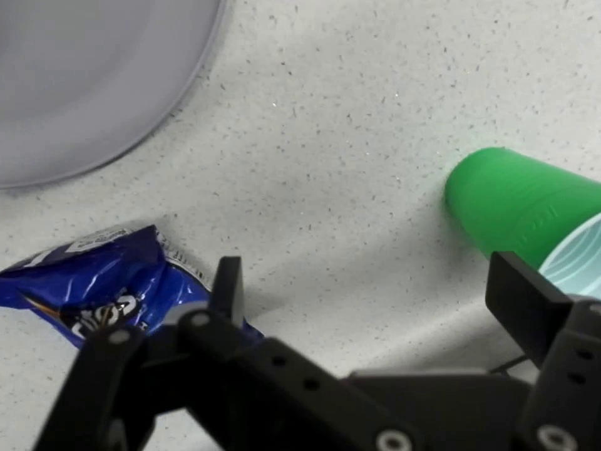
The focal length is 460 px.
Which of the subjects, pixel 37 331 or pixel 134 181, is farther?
pixel 37 331

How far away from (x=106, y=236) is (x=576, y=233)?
0.830ft

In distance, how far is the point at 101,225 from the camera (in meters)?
0.287

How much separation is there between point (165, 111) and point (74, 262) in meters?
0.102

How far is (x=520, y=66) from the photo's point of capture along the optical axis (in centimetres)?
28.8

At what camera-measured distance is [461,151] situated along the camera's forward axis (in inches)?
12.23

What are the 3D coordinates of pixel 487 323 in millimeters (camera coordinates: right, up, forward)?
(158, -83, 397)

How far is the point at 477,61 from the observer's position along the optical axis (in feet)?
0.924

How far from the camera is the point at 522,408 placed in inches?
3.11

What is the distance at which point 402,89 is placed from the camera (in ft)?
0.922

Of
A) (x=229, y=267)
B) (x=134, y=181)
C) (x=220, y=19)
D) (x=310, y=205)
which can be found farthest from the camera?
(x=310, y=205)

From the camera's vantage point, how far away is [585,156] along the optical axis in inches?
13.03

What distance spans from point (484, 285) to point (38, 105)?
33.6cm

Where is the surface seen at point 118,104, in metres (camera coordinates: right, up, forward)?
(-0.100, 0.066, 0.248)

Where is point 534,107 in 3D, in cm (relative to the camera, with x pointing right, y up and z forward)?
(15.1, 7.6, 30.4)

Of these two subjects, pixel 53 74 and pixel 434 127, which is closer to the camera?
pixel 53 74

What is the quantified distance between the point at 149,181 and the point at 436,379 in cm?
22.6

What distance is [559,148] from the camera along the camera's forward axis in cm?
32.3

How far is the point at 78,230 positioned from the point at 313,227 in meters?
0.153

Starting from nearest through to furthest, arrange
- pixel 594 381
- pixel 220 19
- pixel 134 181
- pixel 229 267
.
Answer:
pixel 594 381 < pixel 229 267 < pixel 220 19 < pixel 134 181

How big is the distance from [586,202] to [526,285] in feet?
0.392

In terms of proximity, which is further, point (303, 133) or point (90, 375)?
point (303, 133)

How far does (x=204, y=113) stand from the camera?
264 mm
